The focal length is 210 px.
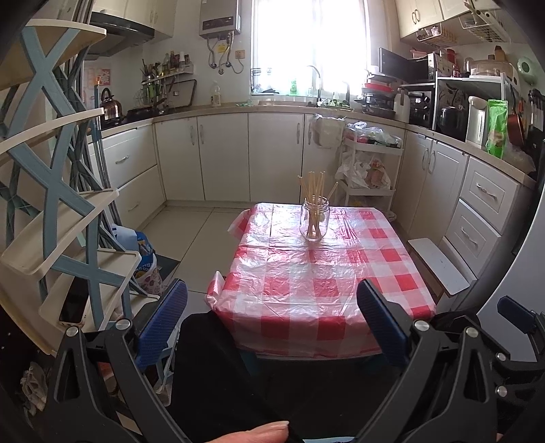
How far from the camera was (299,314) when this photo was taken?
38.4 centimetres

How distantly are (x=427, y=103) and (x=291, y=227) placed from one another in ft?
4.61

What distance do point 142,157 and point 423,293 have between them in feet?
5.54

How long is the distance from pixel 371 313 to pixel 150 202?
166.8 centimetres

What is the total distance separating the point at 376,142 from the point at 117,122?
174.9cm

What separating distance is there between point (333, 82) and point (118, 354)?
211.1 cm

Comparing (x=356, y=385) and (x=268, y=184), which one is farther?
(x=268, y=184)

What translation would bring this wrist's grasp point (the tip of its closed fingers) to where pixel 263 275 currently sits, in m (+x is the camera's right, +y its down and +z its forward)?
(-0.017, 0.092, 0.351)

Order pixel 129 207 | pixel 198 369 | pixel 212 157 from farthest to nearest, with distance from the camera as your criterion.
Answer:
pixel 212 157
pixel 129 207
pixel 198 369

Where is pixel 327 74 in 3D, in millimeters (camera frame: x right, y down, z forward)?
(517, -1353, 1530)

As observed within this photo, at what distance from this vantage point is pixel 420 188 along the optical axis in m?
1.06

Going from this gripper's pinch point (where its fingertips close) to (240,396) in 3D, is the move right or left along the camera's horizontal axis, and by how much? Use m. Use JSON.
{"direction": "left", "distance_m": 0.048}

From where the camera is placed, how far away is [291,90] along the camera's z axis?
5.295ft

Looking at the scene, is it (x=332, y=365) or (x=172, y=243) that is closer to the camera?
(x=332, y=365)

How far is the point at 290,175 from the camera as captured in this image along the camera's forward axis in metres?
1.46

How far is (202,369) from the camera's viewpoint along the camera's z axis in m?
0.28

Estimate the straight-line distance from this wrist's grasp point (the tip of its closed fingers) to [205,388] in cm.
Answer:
28.8

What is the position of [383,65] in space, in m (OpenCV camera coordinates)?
(0.903, -1.252, 1.156)

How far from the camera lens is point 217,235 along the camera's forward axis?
134.9 cm

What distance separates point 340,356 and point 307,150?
49.22 inches

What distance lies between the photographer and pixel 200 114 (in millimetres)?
1270

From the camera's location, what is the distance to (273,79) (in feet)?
5.26

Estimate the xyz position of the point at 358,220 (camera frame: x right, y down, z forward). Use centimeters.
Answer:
(31.5, -0.3, 70.6)

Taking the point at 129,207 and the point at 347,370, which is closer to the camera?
the point at 347,370

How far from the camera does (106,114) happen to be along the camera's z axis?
1016 mm

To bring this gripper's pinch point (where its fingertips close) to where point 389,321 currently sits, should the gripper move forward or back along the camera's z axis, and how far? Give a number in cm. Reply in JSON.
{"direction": "back", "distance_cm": 5.9}

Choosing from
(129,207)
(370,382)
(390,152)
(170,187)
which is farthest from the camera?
(170,187)
